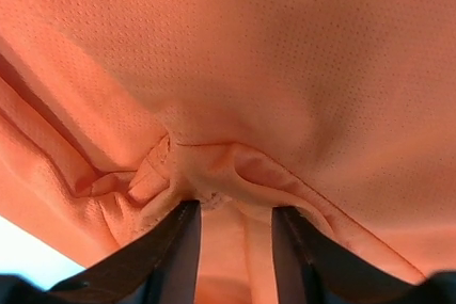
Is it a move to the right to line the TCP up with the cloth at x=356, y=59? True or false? true
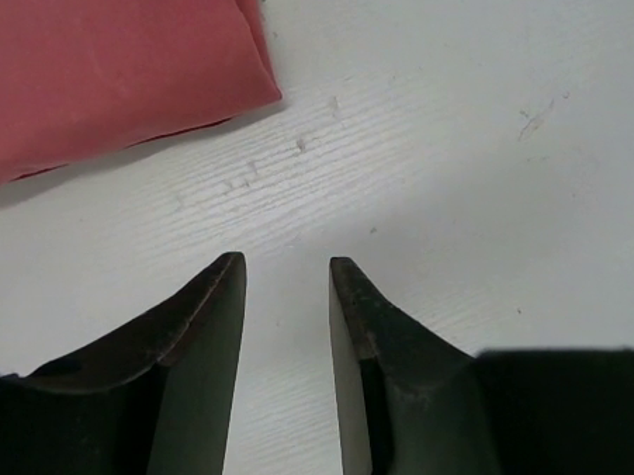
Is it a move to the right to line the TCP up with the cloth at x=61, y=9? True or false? false
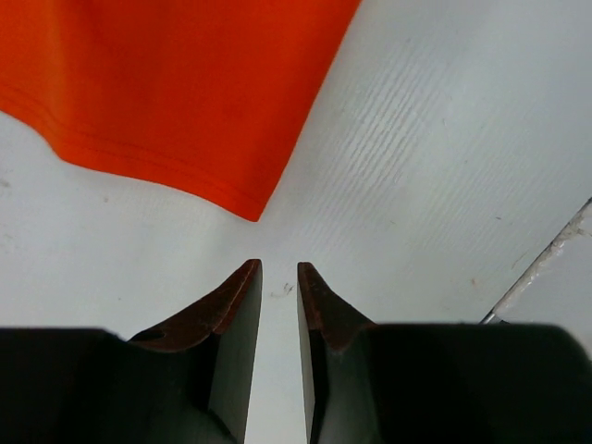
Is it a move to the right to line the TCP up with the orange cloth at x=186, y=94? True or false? false
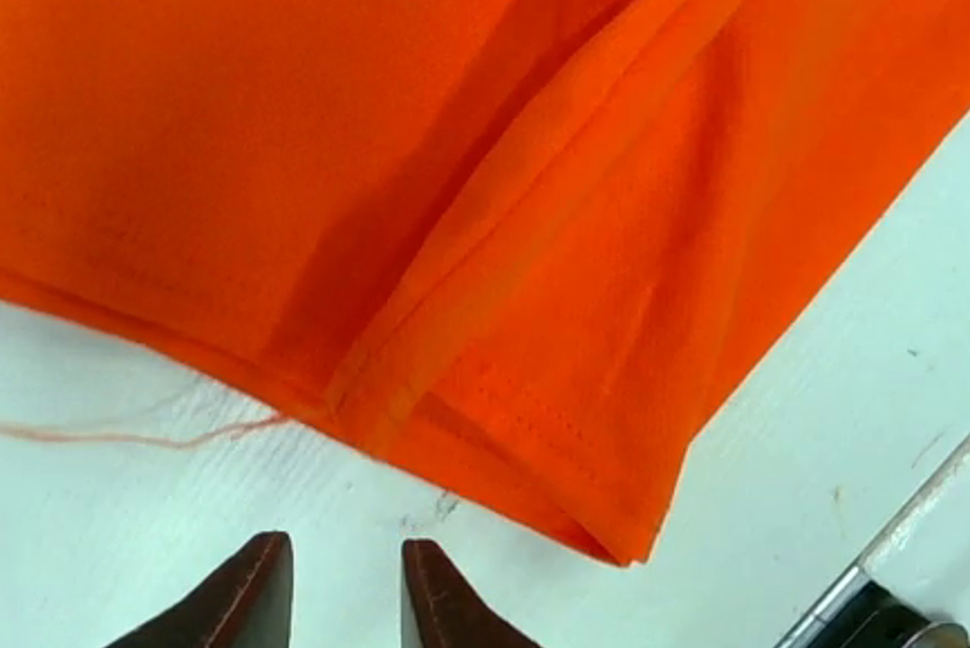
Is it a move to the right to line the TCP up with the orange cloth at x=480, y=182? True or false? true
